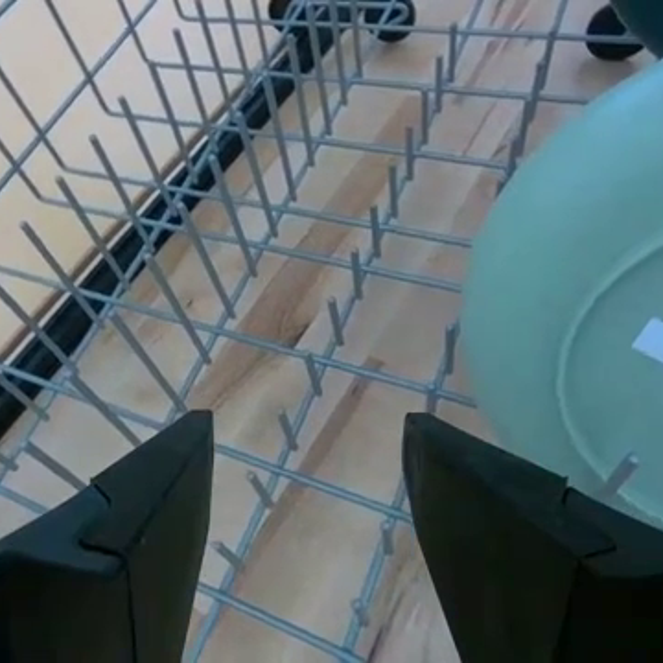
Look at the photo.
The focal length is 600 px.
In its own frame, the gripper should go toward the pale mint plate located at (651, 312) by 109 mm right and 1 mm up.
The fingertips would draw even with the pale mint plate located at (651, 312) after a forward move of 75 mm.
